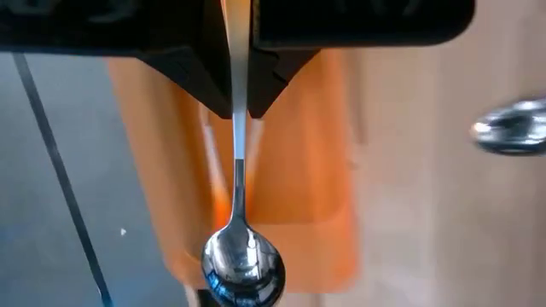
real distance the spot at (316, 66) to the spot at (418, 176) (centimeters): 10.9
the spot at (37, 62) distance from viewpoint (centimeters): 132.7
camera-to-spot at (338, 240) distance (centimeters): 22.9
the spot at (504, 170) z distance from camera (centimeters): 18.4
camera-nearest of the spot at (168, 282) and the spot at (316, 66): spot at (316, 66)
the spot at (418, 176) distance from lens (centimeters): 19.9
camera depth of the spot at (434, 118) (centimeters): 18.6
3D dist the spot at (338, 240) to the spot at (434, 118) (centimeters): 11.8
